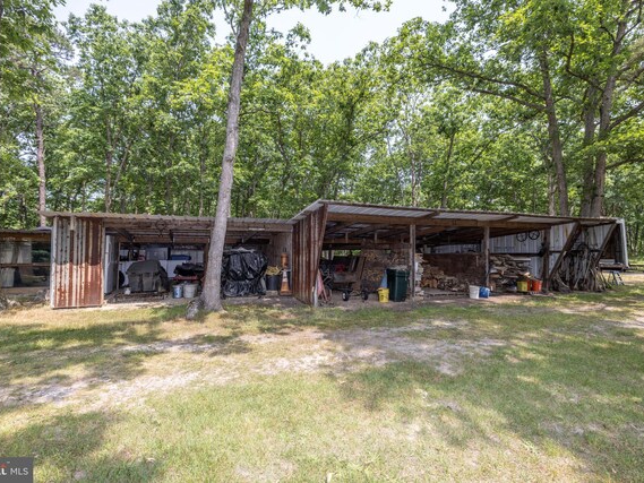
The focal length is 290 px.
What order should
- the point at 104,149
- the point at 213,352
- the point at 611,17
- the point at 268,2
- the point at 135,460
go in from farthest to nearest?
the point at 104,149
the point at 611,17
the point at 268,2
the point at 213,352
the point at 135,460

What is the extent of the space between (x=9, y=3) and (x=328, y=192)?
14.4m

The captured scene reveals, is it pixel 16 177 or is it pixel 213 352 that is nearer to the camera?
pixel 213 352

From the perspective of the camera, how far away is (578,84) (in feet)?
45.5

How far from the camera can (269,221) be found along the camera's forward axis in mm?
10311

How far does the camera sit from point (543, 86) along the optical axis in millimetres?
14107

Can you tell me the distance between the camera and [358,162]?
19.9 m

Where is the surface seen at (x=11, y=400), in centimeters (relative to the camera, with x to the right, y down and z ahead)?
(-334, 172, 309)

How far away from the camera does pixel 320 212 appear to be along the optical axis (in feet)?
26.4

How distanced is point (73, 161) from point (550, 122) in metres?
23.7

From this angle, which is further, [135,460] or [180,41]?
[180,41]

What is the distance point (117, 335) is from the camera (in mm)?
5583

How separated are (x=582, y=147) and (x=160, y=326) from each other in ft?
55.3

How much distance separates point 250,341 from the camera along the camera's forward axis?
536 centimetres

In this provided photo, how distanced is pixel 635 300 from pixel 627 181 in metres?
15.4

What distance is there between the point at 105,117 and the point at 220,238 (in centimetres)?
1269

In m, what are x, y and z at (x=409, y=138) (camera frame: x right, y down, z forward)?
(6.13, -7.28, 20.82)

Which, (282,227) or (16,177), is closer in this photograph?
(282,227)

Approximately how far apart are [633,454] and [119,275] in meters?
15.5

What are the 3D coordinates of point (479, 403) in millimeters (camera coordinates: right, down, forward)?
(1688, 1741, 3183)

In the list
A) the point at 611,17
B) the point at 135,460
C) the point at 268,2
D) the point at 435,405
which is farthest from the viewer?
the point at 611,17

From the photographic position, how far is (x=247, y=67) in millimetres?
15287

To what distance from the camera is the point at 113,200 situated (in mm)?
19904
